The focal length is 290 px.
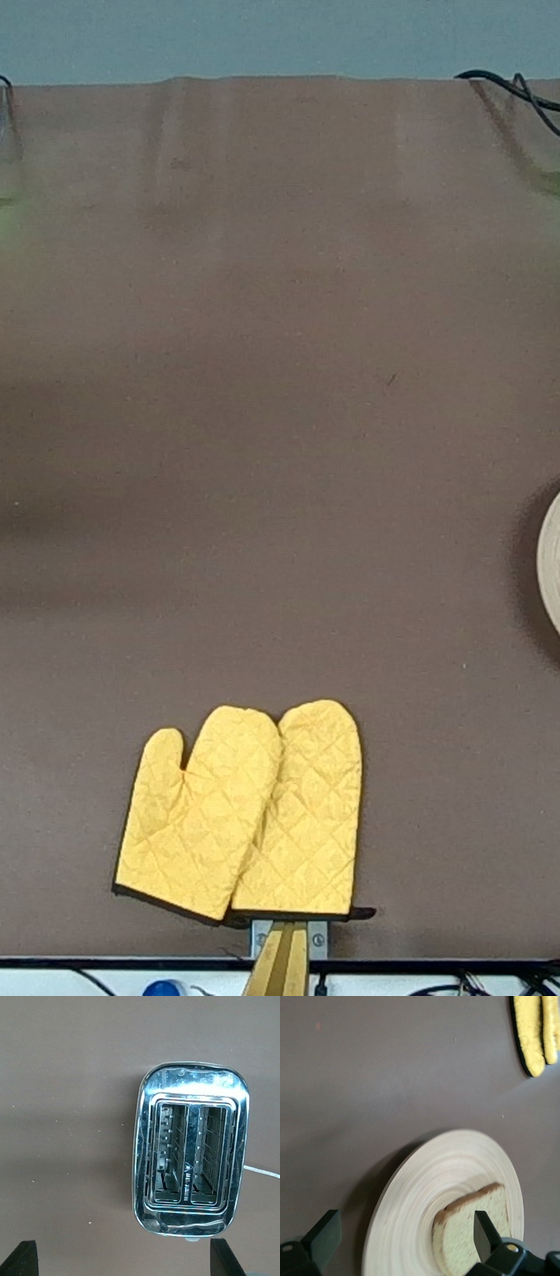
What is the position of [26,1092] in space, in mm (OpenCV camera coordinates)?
(-223, -85, 575)

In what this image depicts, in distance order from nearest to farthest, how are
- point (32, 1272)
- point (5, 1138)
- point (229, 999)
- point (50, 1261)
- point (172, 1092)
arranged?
point (32, 1272)
point (172, 1092)
point (229, 999)
point (5, 1138)
point (50, 1261)

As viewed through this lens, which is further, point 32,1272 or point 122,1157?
point 122,1157

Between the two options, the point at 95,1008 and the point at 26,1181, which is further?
the point at 26,1181

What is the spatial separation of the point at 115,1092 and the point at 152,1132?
19.8cm

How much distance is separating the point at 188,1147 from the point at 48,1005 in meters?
0.382

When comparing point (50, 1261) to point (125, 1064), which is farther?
point (50, 1261)

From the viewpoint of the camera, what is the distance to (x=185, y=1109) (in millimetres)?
411

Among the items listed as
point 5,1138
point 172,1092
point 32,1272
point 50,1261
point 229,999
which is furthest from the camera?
point 50,1261

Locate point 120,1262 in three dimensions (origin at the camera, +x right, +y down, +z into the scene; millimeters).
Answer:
(-42, 275, 632)

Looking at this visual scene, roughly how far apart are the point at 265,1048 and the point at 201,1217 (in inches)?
13.66

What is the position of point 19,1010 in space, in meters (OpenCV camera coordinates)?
(-0.227, -0.237, 0.551)

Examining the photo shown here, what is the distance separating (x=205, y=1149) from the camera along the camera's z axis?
51.7 centimetres

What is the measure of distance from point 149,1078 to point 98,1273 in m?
0.461

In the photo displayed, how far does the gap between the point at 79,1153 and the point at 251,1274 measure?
0.452m

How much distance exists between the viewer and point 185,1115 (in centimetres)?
40.8

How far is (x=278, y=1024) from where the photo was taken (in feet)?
1.789

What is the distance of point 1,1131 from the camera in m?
0.587

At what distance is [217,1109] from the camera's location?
45.2 cm

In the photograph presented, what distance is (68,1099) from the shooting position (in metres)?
0.575

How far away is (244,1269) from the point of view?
24.70 inches

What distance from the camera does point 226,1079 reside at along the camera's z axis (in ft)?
1.276

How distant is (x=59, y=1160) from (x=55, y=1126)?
70mm
